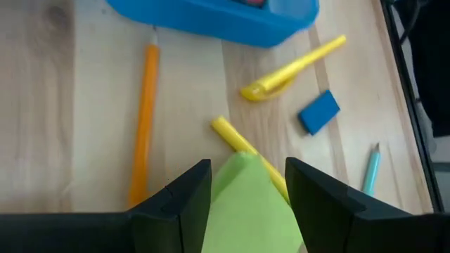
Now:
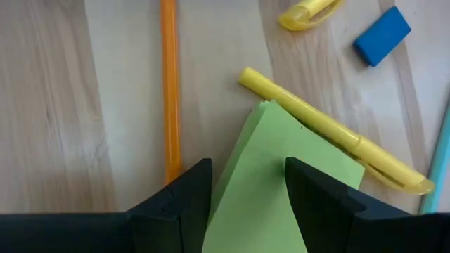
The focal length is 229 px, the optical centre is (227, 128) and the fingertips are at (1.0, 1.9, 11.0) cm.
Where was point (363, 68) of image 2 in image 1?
[304, 134]
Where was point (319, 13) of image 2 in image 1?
[272, 89]
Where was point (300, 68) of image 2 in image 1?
[255, 130]
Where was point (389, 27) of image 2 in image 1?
[325, 105]
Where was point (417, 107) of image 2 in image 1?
[344, 167]
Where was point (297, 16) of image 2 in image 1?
[255, 90]
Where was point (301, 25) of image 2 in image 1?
[258, 97]
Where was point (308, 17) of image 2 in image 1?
[263, 91]
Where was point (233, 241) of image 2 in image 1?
out of view
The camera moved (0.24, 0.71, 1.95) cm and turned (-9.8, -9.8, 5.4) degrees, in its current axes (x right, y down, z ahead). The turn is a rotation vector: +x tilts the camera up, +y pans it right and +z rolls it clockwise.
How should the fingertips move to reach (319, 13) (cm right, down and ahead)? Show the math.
Same point in image 1: (272, 89)
Lens distortion: small, but the parallax is too slight for a reliable depth
Depth by eye: about 13.1 cm
Right of the camera: about 5.4 cm
Down from the camera: about -6.7 cm
Offset = (right, down, depth) - fingertips = (5.4, -6.7, 13.1) - (1.0, 1.9, 11.0) = (4.4, -8.6, 2.1) cm
Between the fingers? no
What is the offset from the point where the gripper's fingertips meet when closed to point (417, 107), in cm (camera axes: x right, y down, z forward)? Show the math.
Same point in image 1: (344, 167)
Lens distortion: small
Corrected for the turn = (344, 167) rotated by (9.8, 9.8, -5.4) degrees = (399, 115)
Shift in x = 399 - 417 = -18 px
Pixels from centre = 399 - 227 = 172 px
Depth = (focal length * move right - pixels from centre * move ahead) / shift = (229 * 0.24 - 172 * 1.95) / (-18) = (54.96 - 335.4) / (-18) = -280.44 / (-18) = 15.6 cm
Right of the camera: about 13.2 cm
Down from the camera: about -1.5 cm
Offset = (right, down, depth) - fingertips = (13.2, -1.5, 15.6) - (1.0, 1.9, 11.0) = (12.2, -3.4, 4.6) cm
Between the fingers? no
